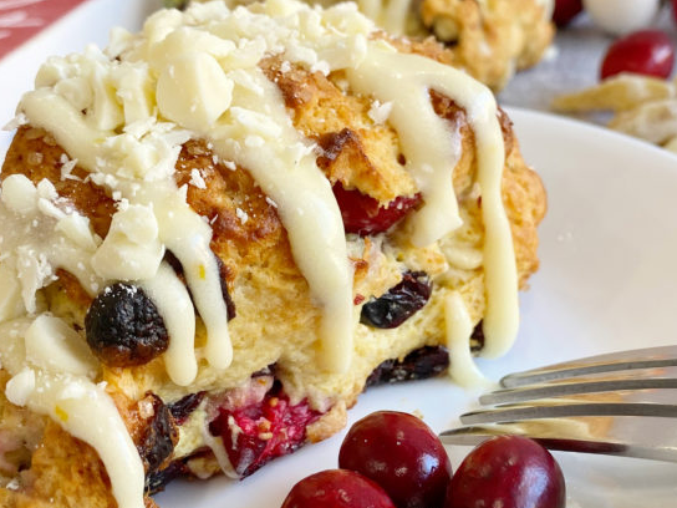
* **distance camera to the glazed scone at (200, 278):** 17 centimeters
